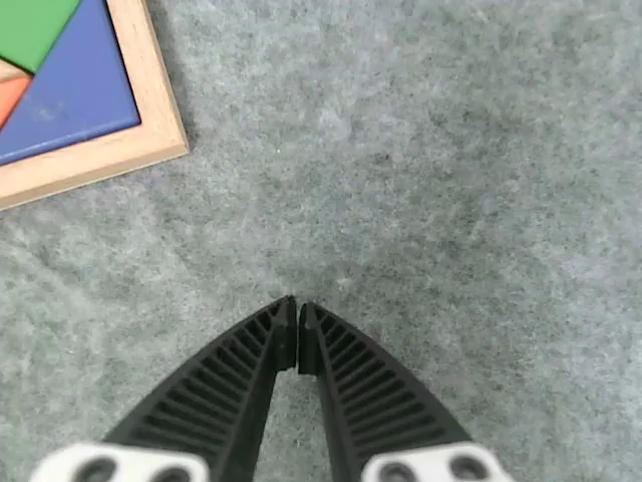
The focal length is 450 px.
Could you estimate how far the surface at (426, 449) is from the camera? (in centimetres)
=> The depth is 7.6 centimetres.
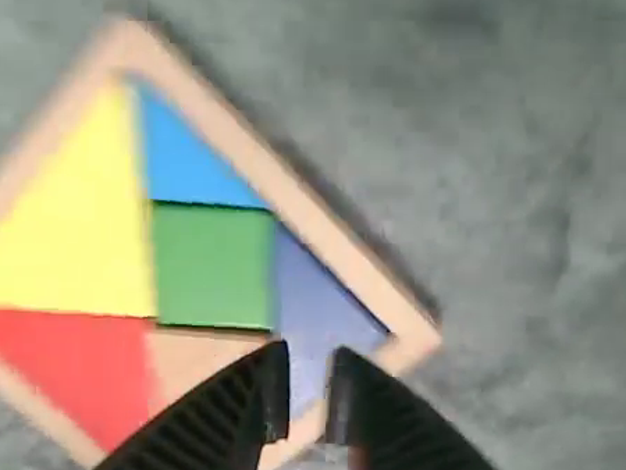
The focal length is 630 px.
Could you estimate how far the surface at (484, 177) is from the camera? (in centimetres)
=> The depth is 17.4 centimetres.
